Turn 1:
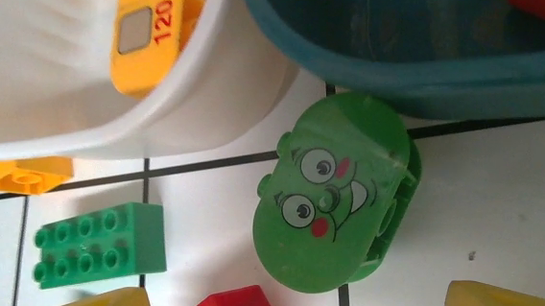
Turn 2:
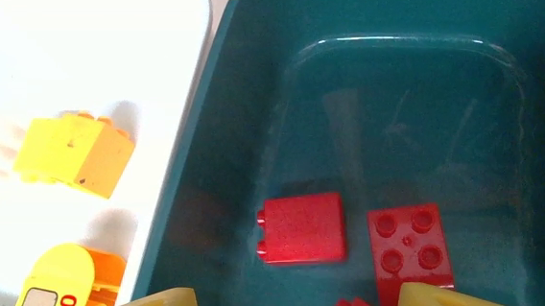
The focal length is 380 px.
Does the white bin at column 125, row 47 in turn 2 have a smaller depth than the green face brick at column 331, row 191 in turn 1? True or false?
False.
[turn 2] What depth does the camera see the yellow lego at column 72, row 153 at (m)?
0.211 metres.
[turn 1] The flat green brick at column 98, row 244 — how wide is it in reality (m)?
0.031 metres.
